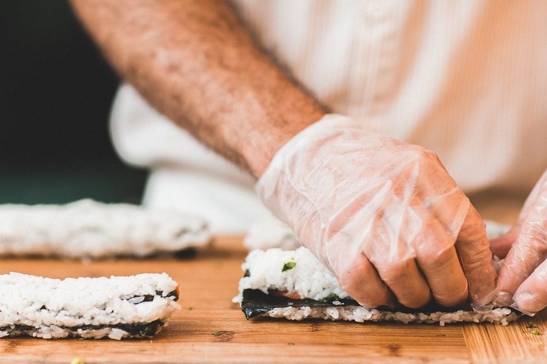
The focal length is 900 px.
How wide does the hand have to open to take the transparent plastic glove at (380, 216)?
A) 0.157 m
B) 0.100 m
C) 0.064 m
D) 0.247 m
B
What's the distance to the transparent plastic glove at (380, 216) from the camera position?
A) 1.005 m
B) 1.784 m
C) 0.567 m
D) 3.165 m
C
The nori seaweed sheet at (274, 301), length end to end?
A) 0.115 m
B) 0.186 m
B
